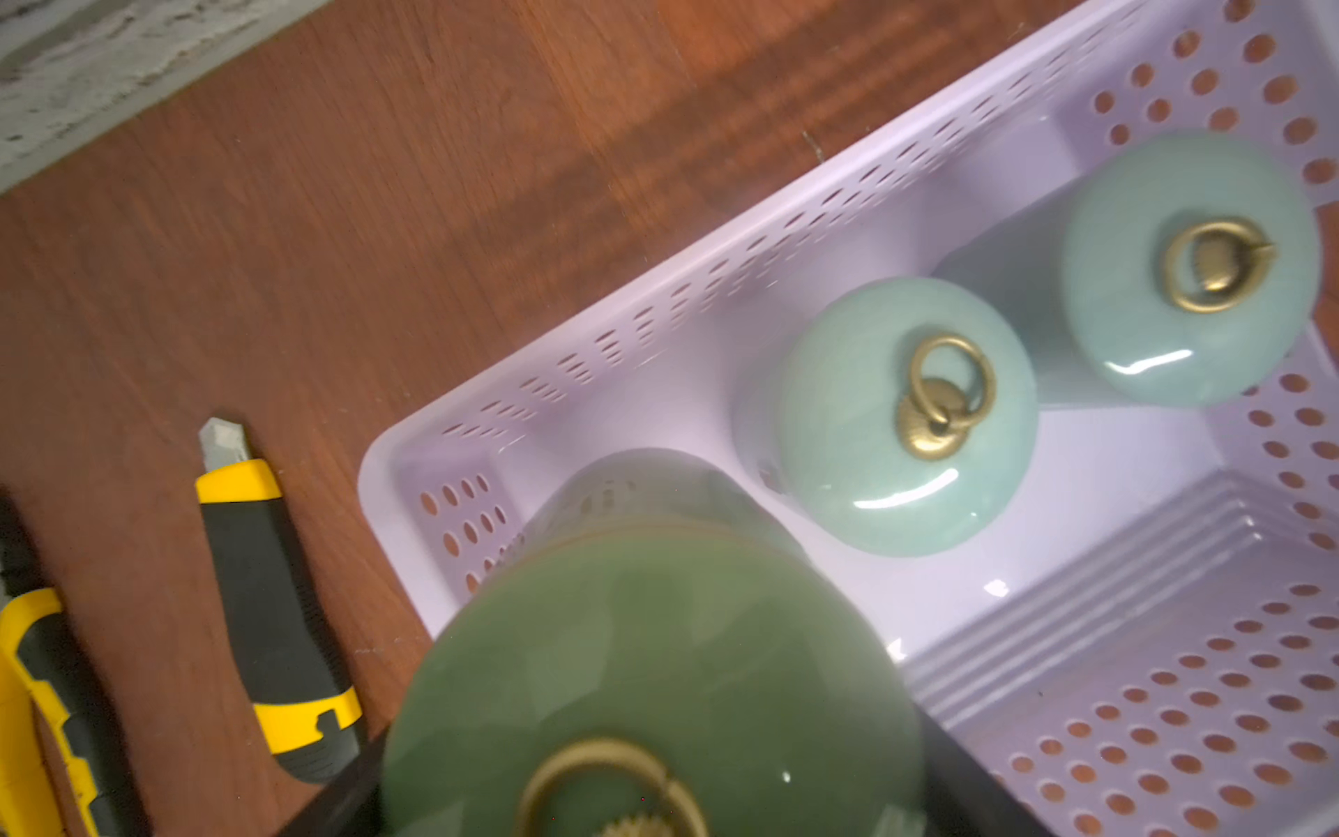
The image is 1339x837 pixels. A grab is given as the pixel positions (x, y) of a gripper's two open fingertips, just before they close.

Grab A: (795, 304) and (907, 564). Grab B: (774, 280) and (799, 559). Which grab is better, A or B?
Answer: A

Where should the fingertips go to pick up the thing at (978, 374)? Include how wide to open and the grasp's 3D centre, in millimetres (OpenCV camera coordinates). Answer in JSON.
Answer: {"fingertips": [[877, 275], [882, 560]], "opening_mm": 90, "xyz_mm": [74, -3, 158]}

